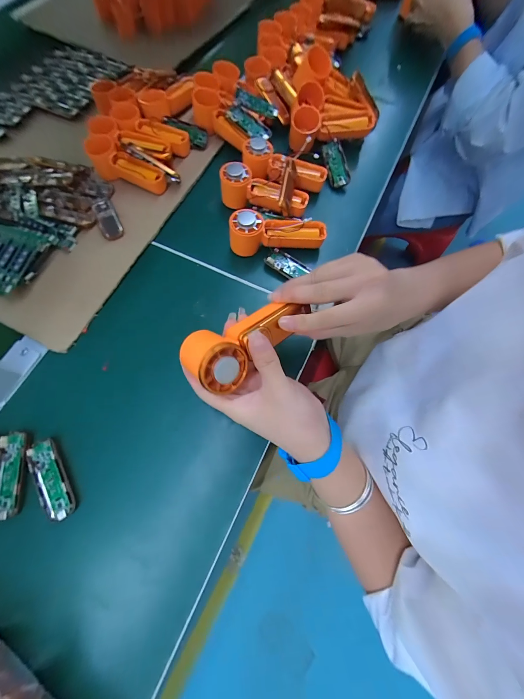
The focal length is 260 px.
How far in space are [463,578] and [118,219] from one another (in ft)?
1.676

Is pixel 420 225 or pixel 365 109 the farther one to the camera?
pixel 420 225

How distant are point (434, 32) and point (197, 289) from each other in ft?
2.243

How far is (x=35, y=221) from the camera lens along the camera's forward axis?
1.141ft

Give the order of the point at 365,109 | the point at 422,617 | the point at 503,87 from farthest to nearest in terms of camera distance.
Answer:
the point at 503,87, the point at 365,109, the point at 422,617

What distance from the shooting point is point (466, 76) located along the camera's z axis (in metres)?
0.484

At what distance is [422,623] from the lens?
19.4 centimetres

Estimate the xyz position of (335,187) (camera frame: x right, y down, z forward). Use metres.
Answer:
(0.111, -0.255, 0.405)

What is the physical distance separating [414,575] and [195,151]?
58.8 cm

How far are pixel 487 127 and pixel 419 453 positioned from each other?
0.610 m

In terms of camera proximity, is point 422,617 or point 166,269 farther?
point 166,269

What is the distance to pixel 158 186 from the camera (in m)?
0.373

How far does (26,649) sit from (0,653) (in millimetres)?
23

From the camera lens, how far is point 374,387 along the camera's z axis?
1.075ft

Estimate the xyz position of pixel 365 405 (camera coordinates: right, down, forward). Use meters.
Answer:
(0.116, 0.062, 0.313)

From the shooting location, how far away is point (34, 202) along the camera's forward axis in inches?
14.46

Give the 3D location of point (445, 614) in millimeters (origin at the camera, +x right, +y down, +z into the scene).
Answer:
(118, 172, 188)

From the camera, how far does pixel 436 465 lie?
7.90 inches

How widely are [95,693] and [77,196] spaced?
1.932ft

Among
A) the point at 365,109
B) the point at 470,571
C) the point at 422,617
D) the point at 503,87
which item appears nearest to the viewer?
the point at 470,571

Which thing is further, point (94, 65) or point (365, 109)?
point (94, 65)

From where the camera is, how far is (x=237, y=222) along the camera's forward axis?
32.6 cm

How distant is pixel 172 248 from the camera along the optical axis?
0.366 meters
